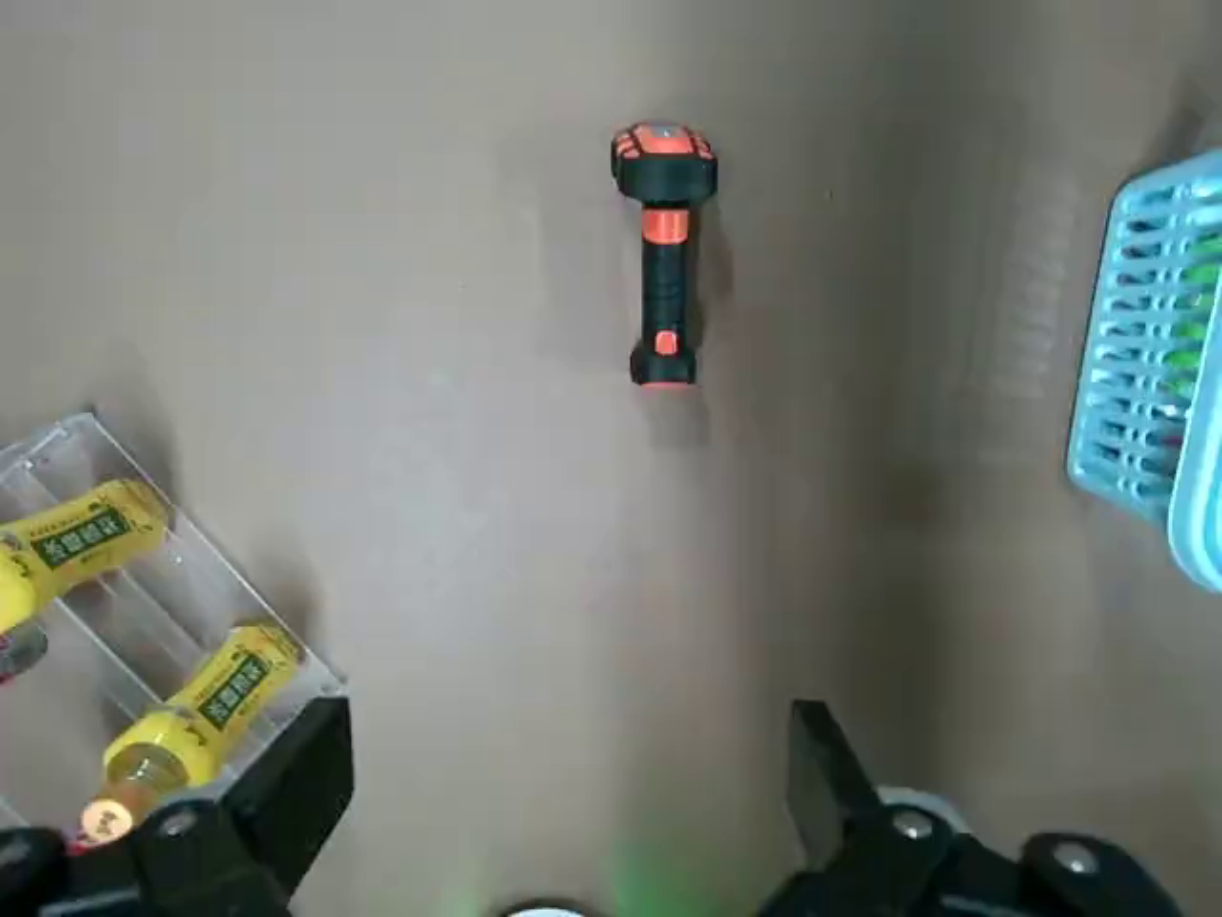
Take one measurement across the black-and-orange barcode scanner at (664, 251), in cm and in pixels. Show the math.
Real size ≈ 18.5 cm
Opposite edges: (664, 125), (664, 386)
Apparent size = 386 − 125 = 261 px
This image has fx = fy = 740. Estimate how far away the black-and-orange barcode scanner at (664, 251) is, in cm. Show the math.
Depth = focal length × real size / apparent size = 740 × 18.5 / 261 = 52.5 cm
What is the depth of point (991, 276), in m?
0.60
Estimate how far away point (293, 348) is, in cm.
59.2
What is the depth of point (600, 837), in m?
0.70
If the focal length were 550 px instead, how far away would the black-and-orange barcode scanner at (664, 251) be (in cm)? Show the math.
Depth = focal length × real size / apparent size = 550 × 18.5 / 261 = 39.0 cm
